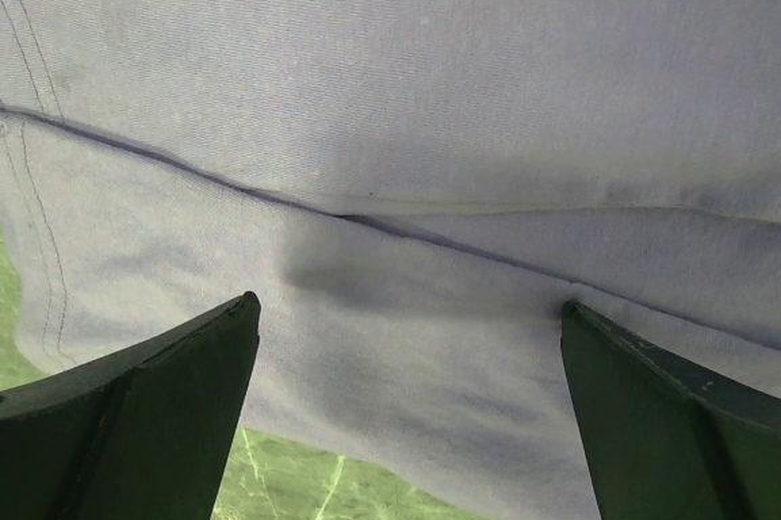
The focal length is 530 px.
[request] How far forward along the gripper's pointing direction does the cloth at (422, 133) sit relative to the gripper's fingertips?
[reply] ~3.1 cm.
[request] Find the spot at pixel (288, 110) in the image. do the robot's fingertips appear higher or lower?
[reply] Lower.
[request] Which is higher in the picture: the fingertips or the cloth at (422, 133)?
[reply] The cloth at (422, 133).
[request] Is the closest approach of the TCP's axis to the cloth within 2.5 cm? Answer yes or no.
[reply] No.
